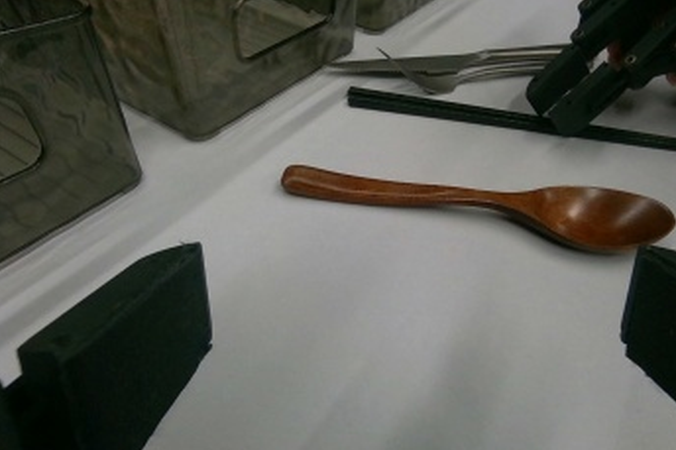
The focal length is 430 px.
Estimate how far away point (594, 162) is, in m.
0.254
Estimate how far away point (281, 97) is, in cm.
26.4
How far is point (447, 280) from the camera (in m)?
0.185
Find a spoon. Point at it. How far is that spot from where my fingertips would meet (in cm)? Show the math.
Where the fingertips would meet: pixel (413, 258), depth ≈ 11.4 cm
Spoon: pixel (472, 201), depth ≈ 20.6 cm
Ahead = object depth - fingertip depth = 20.6 - 11.4 = 9.2 cm
Right of the fingertips ≈ 3.6 cm
Down from the fingertips ≈ -2.1 cm
Straight-line distance = sqrt(ahead^2 + right^2 + down^2) = sqrt(9.2^2 + 3.6^2 + (-2.1)^2) = 10.1 cm
